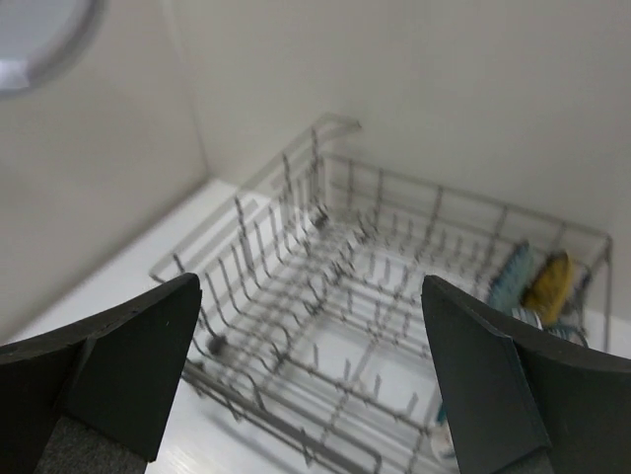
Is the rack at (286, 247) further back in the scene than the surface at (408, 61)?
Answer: yes
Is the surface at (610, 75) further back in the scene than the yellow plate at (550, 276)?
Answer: no
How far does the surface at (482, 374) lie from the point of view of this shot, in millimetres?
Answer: approximately 92 millimetres
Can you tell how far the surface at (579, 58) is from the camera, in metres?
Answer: approximately 0.462 metres
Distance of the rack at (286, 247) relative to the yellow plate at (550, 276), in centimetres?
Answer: approximately 45.6 centimetres
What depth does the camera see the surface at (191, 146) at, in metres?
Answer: approximately 0.897 metres
